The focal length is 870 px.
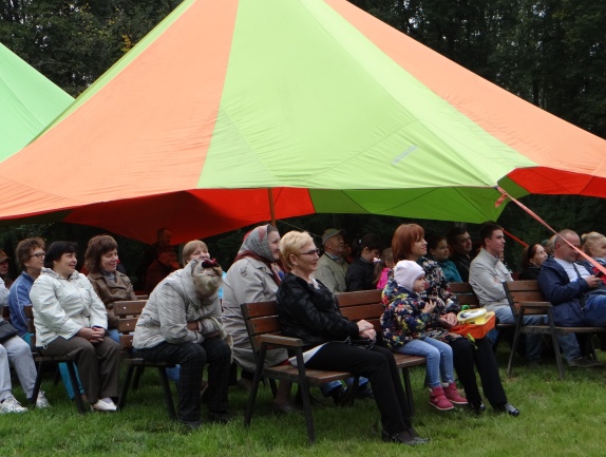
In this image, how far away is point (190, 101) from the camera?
25.5 feet

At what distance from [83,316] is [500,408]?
3.18m

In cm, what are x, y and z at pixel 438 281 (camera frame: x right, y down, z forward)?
(101, 39, 647)

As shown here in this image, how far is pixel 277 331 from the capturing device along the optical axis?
5881mm

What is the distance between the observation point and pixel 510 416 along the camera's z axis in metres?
6.07

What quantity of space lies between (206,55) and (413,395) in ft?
12.2

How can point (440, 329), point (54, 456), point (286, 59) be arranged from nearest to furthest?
point (54, 456), point (440, 329), point (286, 59)

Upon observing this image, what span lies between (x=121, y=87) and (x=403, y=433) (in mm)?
4656

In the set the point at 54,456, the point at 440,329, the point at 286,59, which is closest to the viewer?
the point at 54,456

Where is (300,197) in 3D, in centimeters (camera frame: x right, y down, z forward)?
(-4, -42, 1202)

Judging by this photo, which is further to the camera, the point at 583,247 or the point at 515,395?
the point at 583,247

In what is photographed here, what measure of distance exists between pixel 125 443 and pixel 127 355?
4.78 ft

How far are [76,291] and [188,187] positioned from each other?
1.16 m

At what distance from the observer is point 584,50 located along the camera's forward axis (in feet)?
66.2

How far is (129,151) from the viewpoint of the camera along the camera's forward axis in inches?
290

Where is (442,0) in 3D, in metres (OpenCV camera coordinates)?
(3.65, -5.94, 22.77)

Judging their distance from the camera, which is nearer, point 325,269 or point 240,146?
point 240,146

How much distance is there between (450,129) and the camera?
728 cm

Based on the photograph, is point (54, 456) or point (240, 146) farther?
point (240, 146)

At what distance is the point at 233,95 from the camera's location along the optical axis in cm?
770

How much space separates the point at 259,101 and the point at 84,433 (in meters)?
3.28

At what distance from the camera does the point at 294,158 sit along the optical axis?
6.90 m

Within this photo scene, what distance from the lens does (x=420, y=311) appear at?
620 centimetres
